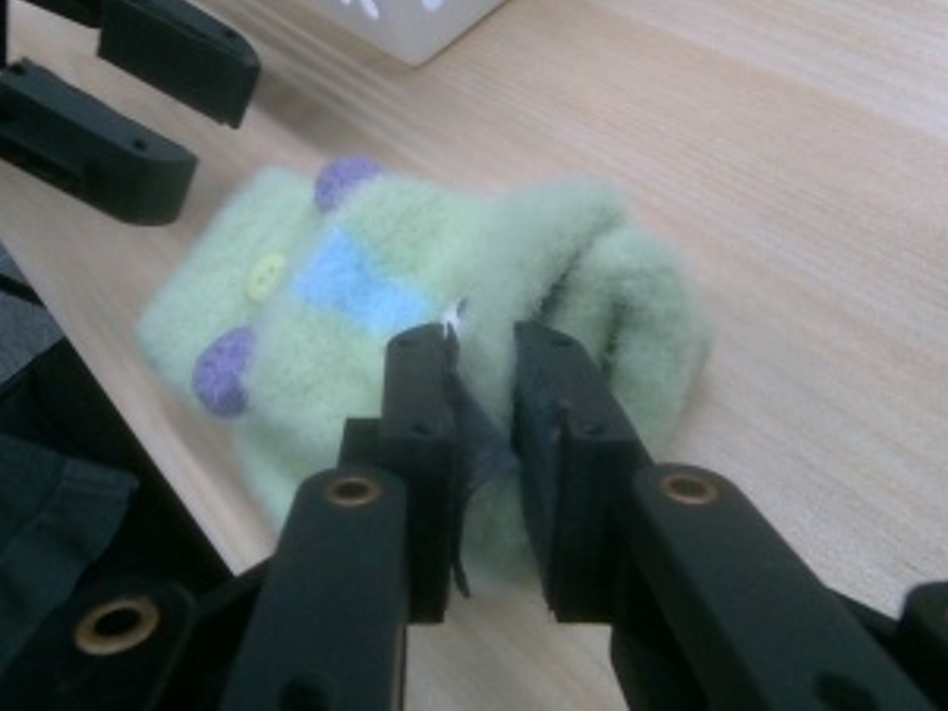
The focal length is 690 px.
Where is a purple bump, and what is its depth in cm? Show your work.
Location: (222, 360)
Opposite edges: (217, 413), (226, 335)
Size in pixels = √((226 − 217)² + (413 − 335)²) = 79 px
Physical size ≈ 1.3 cm
Depth = focal length × physical size / size in pixels = 690 × 1.3 / 79 = 11.4 cm
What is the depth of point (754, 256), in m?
0.161
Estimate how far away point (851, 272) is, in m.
0.153
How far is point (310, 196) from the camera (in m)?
0.146
